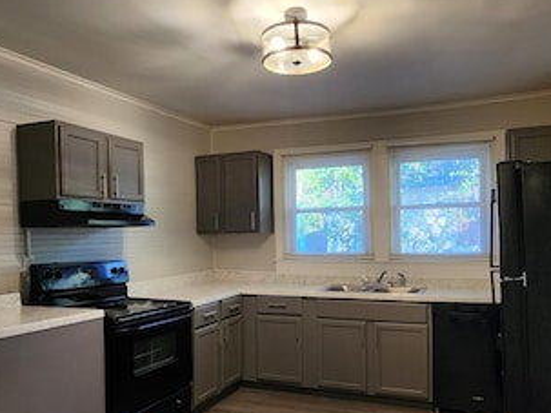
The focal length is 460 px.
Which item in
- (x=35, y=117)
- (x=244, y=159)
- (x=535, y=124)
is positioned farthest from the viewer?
(x=244, y=159)

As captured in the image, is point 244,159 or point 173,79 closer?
point 173,79

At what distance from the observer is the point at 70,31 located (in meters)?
2.71

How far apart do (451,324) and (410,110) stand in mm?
1976

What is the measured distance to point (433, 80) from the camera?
349 centimetres

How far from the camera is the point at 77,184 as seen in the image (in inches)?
118

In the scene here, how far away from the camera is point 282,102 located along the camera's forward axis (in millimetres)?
4102

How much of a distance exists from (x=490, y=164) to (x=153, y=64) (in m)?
2.84

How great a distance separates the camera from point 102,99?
3.71 meters

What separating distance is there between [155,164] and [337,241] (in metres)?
1.84

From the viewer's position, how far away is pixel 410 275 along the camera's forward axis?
415 cm

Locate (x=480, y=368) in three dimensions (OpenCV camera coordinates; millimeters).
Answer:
(1547, 1216, 3262)

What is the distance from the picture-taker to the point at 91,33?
273 centimetres

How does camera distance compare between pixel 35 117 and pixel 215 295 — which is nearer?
pixel 35 117

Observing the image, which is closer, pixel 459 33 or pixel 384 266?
pixel 459 33

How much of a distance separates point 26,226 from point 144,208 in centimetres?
95

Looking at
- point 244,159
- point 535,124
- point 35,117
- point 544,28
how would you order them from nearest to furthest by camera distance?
point 544,28 < point 35,117 < point 535,124 < point 244,159

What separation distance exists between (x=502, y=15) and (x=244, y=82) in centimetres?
181

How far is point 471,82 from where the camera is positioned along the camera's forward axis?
3.53 m

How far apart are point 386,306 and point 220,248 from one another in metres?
2.02

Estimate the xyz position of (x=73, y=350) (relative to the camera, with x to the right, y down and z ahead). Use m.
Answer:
(-1.02, 0.74, 2.38)

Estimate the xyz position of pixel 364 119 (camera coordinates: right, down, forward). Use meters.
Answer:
(0.87, -0.81, 4.42)

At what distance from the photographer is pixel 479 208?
397cm
